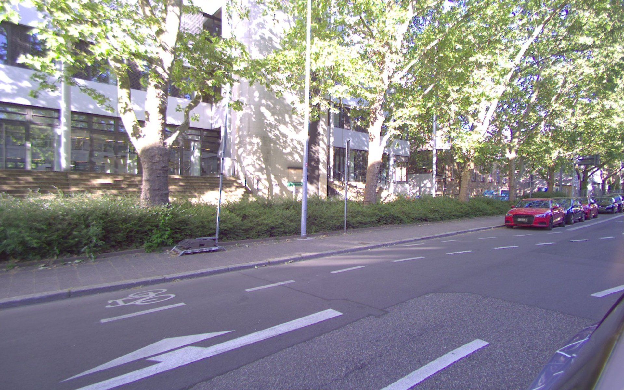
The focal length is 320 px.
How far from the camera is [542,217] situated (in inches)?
559

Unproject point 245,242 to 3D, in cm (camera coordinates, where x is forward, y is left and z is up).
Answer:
(907, 174, -138)

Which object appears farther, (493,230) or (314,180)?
(314,180)

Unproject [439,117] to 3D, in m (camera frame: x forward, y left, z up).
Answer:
(24.61, -10.03, 5.39)

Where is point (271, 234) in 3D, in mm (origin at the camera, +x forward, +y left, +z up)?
(9961, 1129, -1283)

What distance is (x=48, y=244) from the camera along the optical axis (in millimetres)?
6441

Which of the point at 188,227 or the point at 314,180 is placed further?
the point at 314,180

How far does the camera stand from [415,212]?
15.1 metres

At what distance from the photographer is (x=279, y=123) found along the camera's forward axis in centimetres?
1951

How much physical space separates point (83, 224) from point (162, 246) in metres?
1.64

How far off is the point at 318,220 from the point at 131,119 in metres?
6.40

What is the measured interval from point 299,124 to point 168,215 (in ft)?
45.0

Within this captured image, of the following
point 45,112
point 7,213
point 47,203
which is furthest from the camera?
point 45,112

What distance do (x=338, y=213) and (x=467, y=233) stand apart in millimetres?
5336

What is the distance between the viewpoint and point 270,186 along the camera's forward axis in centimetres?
1912

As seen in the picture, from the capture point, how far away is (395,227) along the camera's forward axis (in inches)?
516

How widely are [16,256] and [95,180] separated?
834 cm

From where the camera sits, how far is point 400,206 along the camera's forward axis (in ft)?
51.0

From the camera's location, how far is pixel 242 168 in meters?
18.9

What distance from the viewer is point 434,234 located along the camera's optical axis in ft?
38.9

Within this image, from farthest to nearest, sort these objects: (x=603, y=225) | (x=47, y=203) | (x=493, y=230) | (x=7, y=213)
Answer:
(x=603, y=225)
(x=493, y=230)
(x=47, y=203)
(x=7, y=213)

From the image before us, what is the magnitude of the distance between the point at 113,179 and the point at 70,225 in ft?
26.8

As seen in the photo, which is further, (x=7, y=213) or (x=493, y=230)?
(x=493, y=230)
